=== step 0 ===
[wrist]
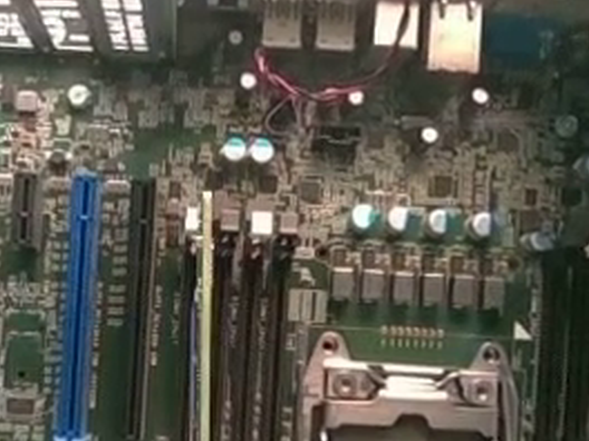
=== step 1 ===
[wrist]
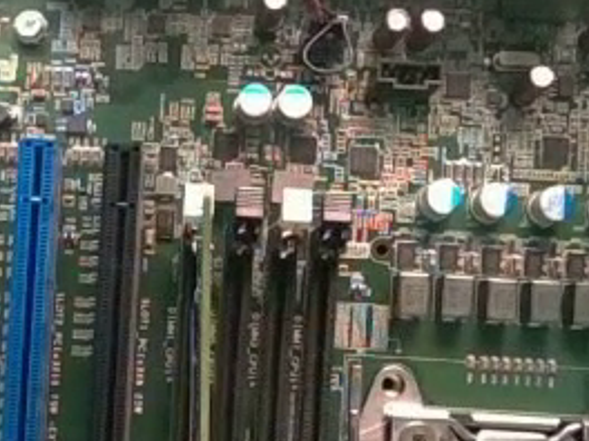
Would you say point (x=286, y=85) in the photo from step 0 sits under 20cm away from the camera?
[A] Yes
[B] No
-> [B] No
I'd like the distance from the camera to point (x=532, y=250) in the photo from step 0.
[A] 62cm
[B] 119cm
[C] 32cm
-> [C] 32cm
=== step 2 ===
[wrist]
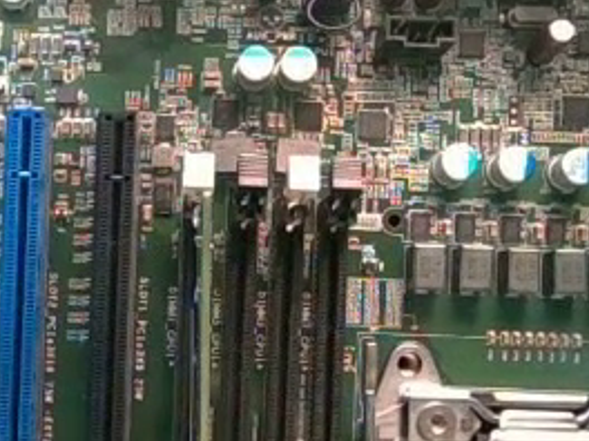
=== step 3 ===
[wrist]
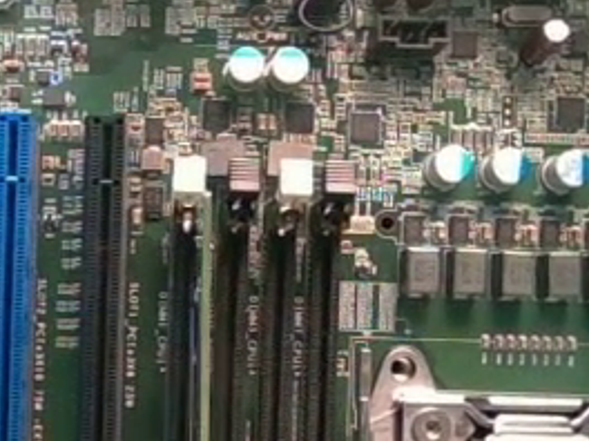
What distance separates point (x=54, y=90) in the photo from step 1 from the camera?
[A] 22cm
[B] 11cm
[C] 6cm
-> [A] 22cm
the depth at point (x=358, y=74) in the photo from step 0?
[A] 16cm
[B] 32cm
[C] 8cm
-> [B] 32cm
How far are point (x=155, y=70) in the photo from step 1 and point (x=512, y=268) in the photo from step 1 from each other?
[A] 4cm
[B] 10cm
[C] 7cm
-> [B] 10cm
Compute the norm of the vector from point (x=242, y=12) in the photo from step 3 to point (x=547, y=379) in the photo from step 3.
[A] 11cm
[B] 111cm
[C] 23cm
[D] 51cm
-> [A] 11cm
